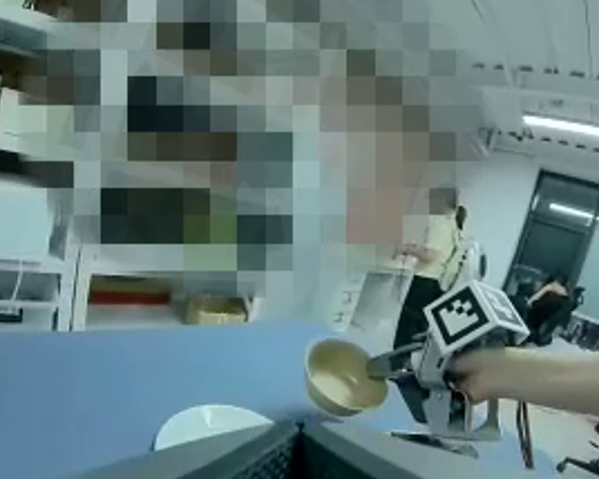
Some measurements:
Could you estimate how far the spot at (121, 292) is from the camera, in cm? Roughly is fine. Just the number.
181
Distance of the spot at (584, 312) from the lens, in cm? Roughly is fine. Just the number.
375
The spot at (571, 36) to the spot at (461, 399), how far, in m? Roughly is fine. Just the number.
3.03
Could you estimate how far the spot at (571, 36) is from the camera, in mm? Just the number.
1952
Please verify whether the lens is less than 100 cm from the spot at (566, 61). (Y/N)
N
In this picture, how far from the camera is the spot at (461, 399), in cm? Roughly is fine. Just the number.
31
